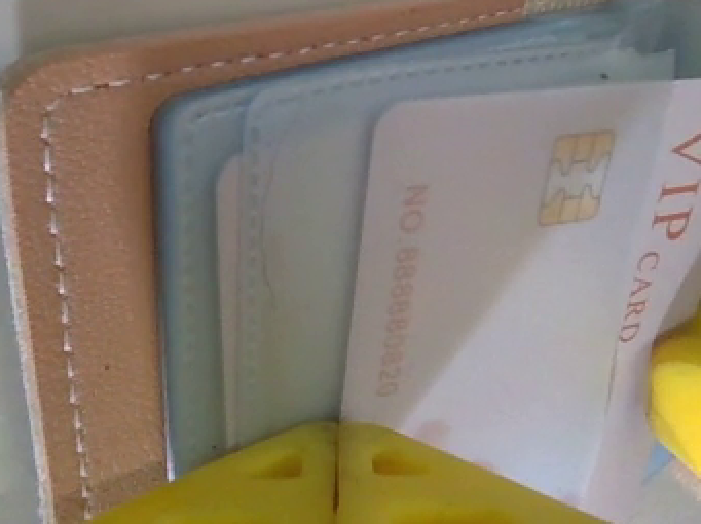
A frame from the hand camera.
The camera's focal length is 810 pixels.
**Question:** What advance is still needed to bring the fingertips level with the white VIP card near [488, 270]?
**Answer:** 0.009m

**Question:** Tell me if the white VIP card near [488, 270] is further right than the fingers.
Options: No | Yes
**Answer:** Yes

